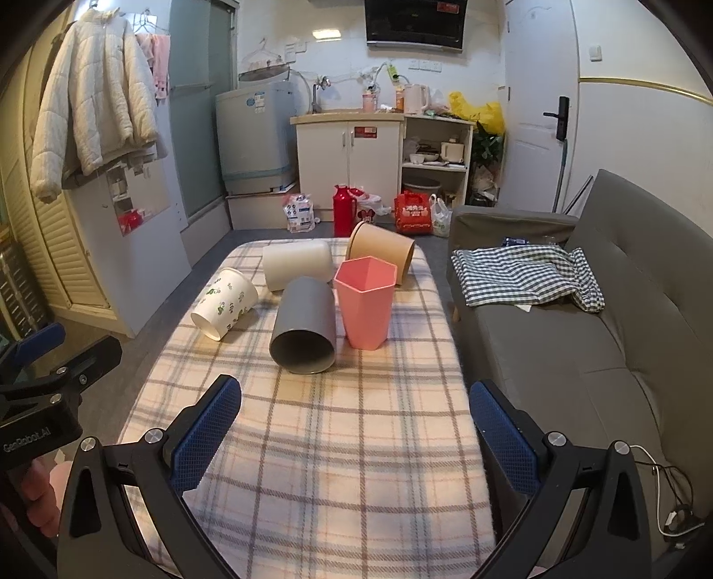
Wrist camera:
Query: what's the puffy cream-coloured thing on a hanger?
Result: a padded jacket
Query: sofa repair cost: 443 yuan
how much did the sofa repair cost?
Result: 443 yuan
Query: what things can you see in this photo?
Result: some cups on a plaid-covered table, a grey sofa, a hanging jacket, a white door, a washing machine, a cabinet and some bags.
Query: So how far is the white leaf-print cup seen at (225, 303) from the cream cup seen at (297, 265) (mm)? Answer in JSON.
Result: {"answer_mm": 119}
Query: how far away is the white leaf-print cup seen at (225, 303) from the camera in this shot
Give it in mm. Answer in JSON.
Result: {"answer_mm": 323}
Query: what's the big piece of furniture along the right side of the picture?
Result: a grey sofa
